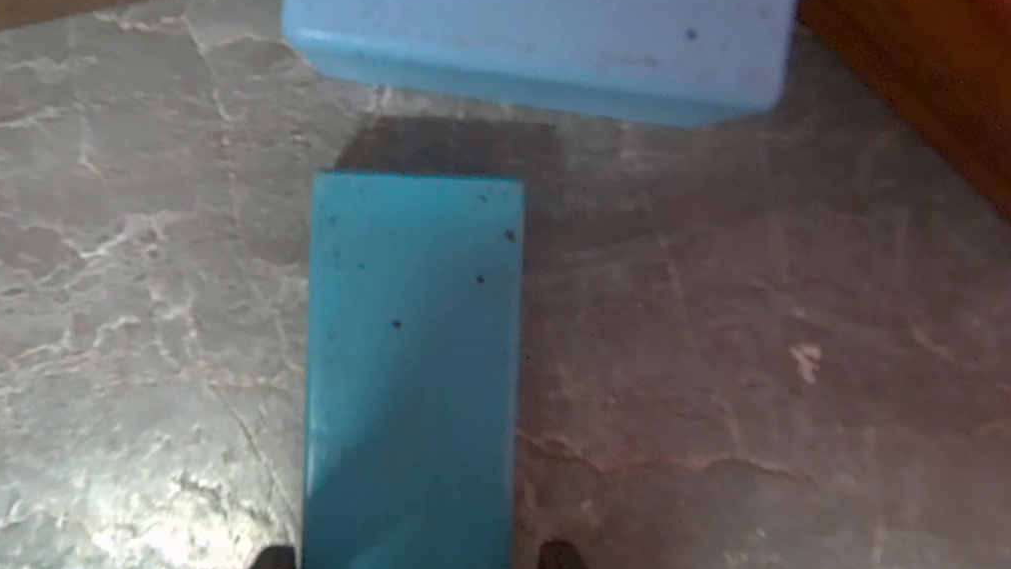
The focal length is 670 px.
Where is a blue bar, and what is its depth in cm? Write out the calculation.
Position in the image: (417, 241)
Edge pixels: (306, 495), (511, 502)
Size in the image = sqrt((511 - 306)^2 + (502 - 495)^2) = 205 px
True size: about 2.8 cm
Depth = focal length * true size / size in the image = 670 * 2.8 / 205 = 9.2 cm
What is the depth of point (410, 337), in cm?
9.2
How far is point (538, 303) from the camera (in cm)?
10.6
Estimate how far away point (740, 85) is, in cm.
7.6
